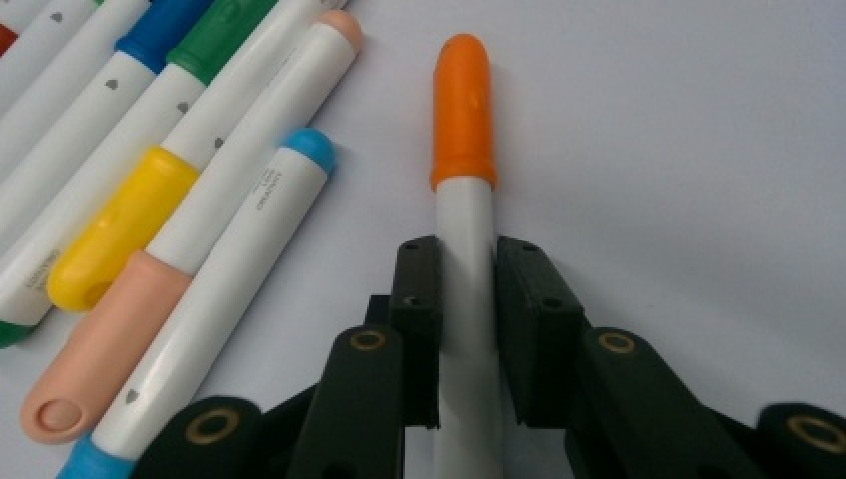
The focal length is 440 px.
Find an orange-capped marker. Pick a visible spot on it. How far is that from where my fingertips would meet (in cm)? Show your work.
Where the fingertips would meet: pixel (457, 265), depth ≈ 11.2 cm
Orange-capped marker: pixel (467, 438), depth ≈ 8.0 cm
Forward = object depth − fingertip depth = 8.0 − 11.2 = -3.2 cm
Right of the fingertips ≈ 0.0 cm
Down from the fingertips ≈ 3.0 cm
Distance = √(forward² + right² + down²) = √((-3.2)² + 0.0² + 3.0²) = 4.4 cm
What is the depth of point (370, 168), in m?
0.128
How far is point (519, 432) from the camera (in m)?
0.089
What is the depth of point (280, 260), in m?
0.121
